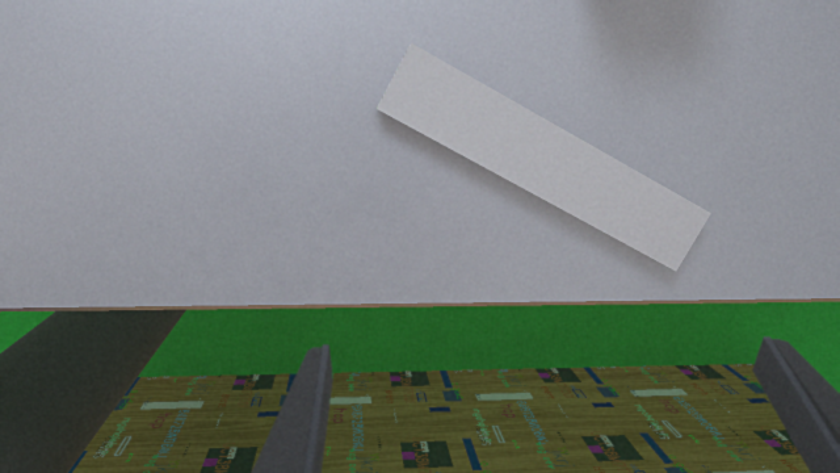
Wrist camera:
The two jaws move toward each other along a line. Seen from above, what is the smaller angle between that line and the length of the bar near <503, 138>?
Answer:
29°
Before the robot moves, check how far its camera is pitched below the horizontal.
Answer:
77°
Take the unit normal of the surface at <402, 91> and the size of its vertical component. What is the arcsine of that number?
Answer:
90°
